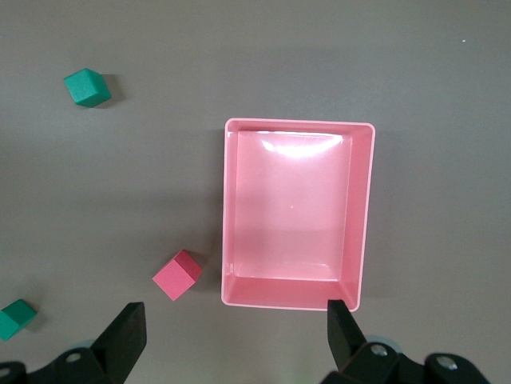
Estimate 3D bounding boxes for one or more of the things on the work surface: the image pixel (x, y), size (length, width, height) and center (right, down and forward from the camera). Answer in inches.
- green cube: [88, 88]; [2.3, 2.2, 2.1]; [-11.9, -7.5, 22.6] in
- pink cube: [181, 272]; [2.7, 2.4, 2.4]; [-5.8, 6.2, 24.1] in

